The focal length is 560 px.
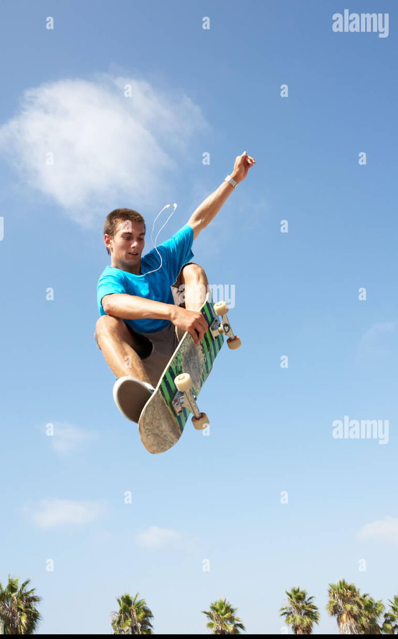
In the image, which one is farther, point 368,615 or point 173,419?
point 368,615

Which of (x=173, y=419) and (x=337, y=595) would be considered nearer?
(x=173, y=419)

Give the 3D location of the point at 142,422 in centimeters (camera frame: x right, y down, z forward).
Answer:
(-49, 90, 486)

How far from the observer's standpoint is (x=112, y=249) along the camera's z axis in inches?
239

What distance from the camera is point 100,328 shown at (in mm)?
5424

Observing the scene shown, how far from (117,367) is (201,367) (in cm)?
103

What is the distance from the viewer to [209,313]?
5.72 metres

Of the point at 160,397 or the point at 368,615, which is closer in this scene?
the point at 160,397

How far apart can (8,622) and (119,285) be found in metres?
24.6

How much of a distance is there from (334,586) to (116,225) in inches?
1099

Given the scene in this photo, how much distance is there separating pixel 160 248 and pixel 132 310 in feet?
4.71

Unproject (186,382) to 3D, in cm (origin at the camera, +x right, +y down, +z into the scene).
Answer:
(-11, 56, 495)

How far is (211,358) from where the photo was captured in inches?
242

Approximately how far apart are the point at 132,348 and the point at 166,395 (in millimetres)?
732

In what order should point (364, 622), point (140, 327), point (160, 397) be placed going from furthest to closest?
point (364, 622), point (140, 327), point (160, 397)

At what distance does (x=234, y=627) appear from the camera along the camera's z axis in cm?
2735

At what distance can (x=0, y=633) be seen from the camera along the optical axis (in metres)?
23.5

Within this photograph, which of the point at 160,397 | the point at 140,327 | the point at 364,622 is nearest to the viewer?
the point at 160,397

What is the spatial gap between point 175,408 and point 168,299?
1.59 meters

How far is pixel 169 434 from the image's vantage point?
5.21 m

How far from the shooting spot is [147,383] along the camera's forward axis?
5.09m

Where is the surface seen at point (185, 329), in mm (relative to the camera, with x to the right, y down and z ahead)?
(-125, 95, 5217)

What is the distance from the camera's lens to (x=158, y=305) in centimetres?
517
